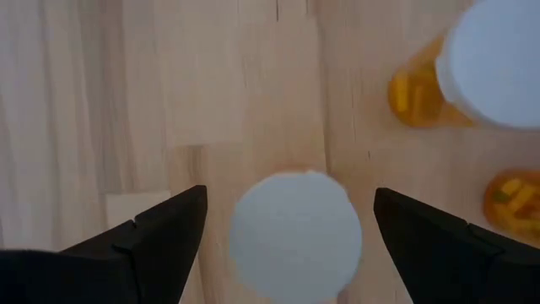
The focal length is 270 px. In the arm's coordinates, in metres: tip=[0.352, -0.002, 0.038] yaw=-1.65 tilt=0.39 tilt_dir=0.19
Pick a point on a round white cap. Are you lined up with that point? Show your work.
Round white cap: at (295, 245)
Spot straight below the gripper: (297, 202)
Gap right in the picture ≈ 0.000 m
Gap up in the picture ≈ -0.011 m
Picture right, in the arm's axes = (cos(yaw), sin(yaw)) = (cos(-1.65), sin(-1.65)) = (-0.079, -0.997)
Picture up, in the arm's axes = (-sin(yaw), cos(yaw)) = (0.997, -0.079)
Move = gap right · picture right + gap up · picture up = 0.000 · (-0.079, -0.997) + (-0.011) · (0.997, -0.079) = (-0.011, 0.001) m
Target = tip + move = (0.352, -0.002) + (-0.011, 0.001) = (0.341, -0.001) m
Distance to move = √((-0.011)² + 0.001²) = 0.011 m
Lined up (within 0.02 m)? 0.011 < 0.02, so yes
